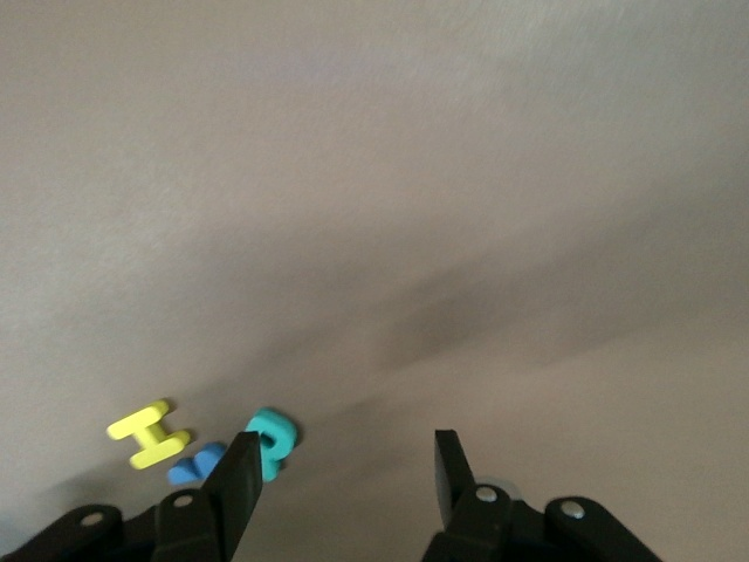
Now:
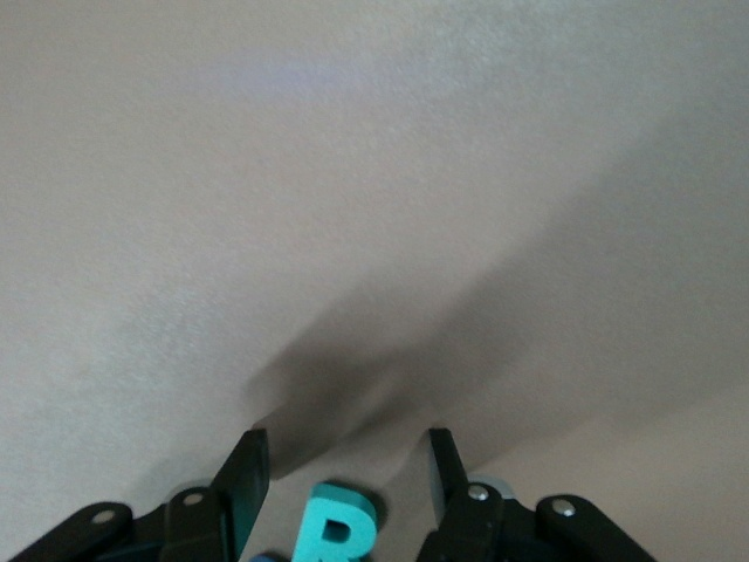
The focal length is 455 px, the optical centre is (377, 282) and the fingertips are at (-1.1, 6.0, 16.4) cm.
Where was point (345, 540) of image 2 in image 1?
[272, 447]
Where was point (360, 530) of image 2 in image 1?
[282, 442]
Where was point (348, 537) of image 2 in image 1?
[273, 445]
